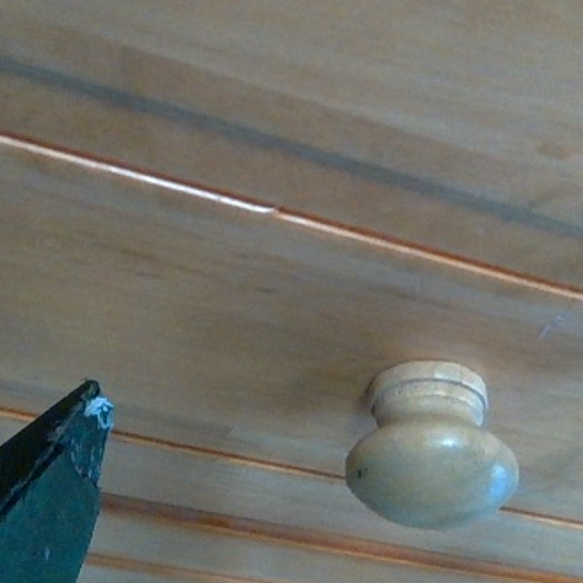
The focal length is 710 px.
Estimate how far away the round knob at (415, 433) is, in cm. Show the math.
Real size ≈ 2.4 cm
Edge pixels: (390, 370), (453, 525)
Apparent size = √((453 - 390)² + (525 - 370)²) = 167 px
Distance from the camera = focal length × real size / apparent size = 710 × 2.4 / 167 = 10.2 cm
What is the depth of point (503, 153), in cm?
7.8
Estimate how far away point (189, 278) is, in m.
0.097
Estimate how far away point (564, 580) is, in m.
0.183
